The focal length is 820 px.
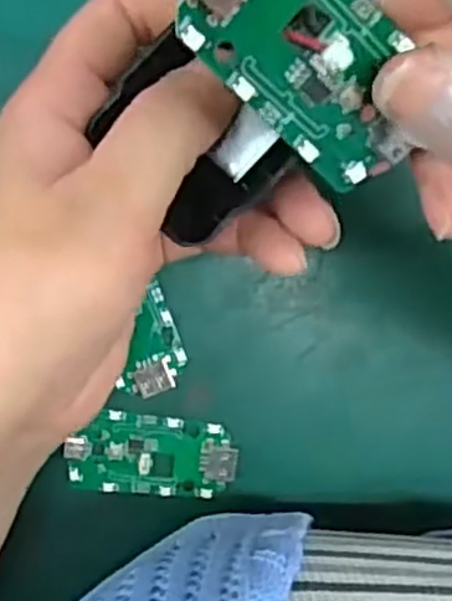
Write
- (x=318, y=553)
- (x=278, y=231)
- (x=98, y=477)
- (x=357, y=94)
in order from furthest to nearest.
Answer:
1. (x=98, y=477)
2. (x=318, y=553)
3. (x=278, y=231)
4. (x=357, y=94)

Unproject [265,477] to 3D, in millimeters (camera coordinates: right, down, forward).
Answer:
(14, 67, 310)

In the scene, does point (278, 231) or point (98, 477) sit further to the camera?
point (98, 477)

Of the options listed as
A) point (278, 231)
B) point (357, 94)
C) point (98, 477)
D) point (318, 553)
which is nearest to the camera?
point (357, 94)

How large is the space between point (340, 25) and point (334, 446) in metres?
0.18

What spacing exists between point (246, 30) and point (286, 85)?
0.01m

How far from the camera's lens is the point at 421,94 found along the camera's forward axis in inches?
6.79

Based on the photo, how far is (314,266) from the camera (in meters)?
0.31

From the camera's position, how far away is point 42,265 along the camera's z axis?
177 mm

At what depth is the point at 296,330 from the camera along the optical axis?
0.31 metres

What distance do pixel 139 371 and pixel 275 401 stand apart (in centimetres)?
5.2

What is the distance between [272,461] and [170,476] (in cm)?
3.9

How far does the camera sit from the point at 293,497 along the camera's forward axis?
0.31 m

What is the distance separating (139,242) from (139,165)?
1.7cm

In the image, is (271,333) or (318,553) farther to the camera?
(271,333)

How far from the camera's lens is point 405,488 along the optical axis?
32.2 centimetres

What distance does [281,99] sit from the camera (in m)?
0.18

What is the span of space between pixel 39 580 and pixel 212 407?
3.63 inches

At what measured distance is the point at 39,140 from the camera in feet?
0.62

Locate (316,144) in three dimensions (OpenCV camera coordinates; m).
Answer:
(0.019, -0.034, 0.185)

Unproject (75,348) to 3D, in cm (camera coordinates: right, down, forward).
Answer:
(-3.5, 1.1, 18.8)

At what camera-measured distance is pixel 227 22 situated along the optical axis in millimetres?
164

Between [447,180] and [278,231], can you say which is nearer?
[447,180]
